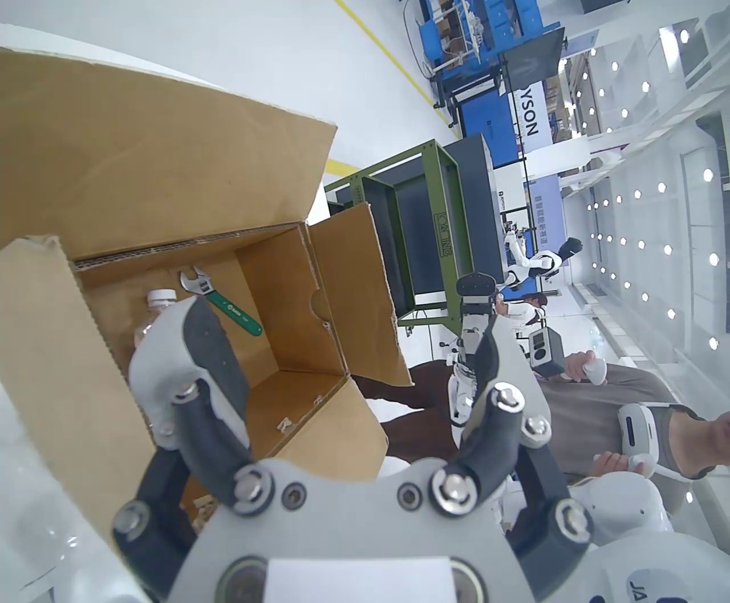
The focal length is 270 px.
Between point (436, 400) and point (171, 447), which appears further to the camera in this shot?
point (436, 400)

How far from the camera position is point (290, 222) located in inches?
13.41

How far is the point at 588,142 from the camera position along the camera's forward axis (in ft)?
15.60

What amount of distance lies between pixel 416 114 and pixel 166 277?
4.16 m

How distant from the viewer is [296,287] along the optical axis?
39.3cm

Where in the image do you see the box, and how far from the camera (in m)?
(141, 159), 0.166 m

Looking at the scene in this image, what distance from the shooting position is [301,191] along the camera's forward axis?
307 mm

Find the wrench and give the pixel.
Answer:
(228,304)

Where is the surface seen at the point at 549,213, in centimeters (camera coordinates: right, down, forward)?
(364.2, -169.3, 494.6)

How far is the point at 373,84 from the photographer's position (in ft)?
8.75

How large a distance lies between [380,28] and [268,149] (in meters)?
3.93

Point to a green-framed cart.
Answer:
[434,228]

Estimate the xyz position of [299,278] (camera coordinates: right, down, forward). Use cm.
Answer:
(-7.8, -3.6, 38.6)

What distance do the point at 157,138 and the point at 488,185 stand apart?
1388 millimetres

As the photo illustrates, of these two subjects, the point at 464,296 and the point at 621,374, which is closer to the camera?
the point at 464,296

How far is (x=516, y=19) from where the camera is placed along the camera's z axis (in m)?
3.40

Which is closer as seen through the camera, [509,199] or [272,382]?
[272,382]

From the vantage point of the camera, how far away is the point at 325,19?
6.953 feet

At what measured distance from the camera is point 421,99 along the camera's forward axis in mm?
3728

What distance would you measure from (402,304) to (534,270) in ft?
8.46
